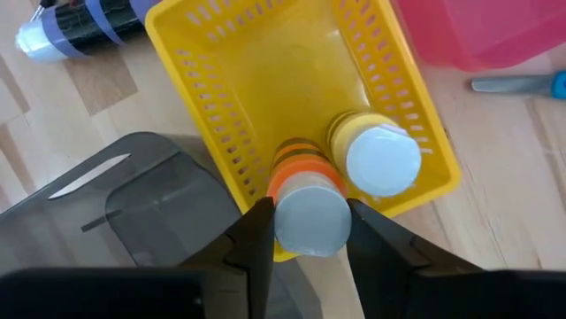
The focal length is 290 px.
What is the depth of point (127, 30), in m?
0.184
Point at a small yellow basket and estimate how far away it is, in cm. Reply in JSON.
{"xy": [264, 72], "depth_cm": 20.1}
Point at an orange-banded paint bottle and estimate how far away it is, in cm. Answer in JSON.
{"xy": [304, 197], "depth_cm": 9.5}
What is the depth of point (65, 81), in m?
0.221
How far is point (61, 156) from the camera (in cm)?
23.3
